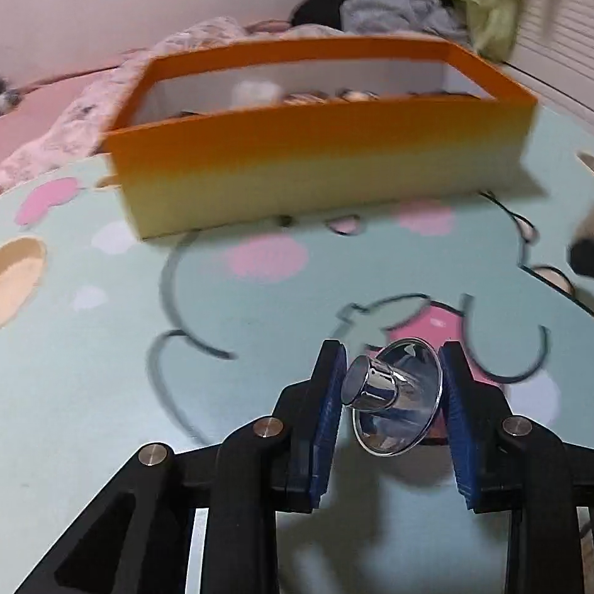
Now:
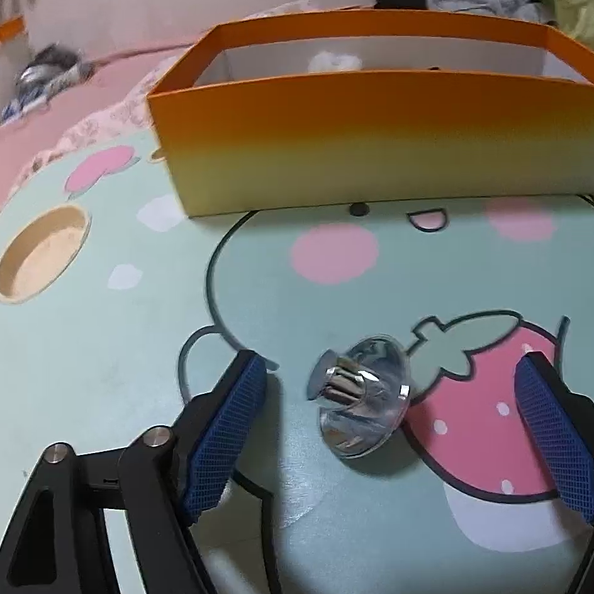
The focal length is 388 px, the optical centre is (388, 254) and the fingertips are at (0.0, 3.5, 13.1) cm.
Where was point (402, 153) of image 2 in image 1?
[321, 170]
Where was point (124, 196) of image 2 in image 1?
[77, 225]
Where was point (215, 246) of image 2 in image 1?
[165, 263]
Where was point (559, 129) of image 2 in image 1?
[454, 140]
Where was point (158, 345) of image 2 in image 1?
[127, 354]
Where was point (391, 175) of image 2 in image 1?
[314, 190]
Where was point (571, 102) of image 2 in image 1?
[465, 116]
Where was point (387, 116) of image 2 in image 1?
[307, 141]
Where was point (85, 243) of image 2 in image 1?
[45, 270]
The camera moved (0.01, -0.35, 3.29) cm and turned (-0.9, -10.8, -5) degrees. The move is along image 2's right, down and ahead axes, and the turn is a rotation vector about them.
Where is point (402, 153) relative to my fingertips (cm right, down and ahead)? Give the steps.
Match in image 1: (321, 170)
Lens distortion: small
Corrected for the turn = (321, 170) rotated by (0.9, 10.8, 5) degrees = (402, 162)
Parallax in y = 162 − 153 = 9 px, too small to triangulate
Depth ≈ 16.9 cm
Right of the camera = (x − centre x) × depth ÷ focal length = (402 − 388) × 16.9 ÷ 388 = 0.6 cm
Down from the camera = (y − centre y) × depth ÷ focal length = (153 − 254) × 16.9 ÷ 388 = -4.4 cm
From the fingertips = (right, down, depth) − fingertips = (0.6, -4.4, 16.9) − (0.0, 3.5, 13.1) = (0.6, -7.9, 3.8) cm
Between the fingers? no
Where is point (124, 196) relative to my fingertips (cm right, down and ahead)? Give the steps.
Match in image 1: (77, 225)
Lens distortion: too large to triangulate
Depth ≈ 19.8 cm
Right of the camera ≈ -16.3 cm
Down from the camera ≈ -3.6 cm
From the fingertips = (right, down, depth) − fingertips = (-16.3, -3.6, 19.8) − (0.0, 3.5, 13.1) = (-16.3, -7.1, 6.7) cm
Between the fingers? no
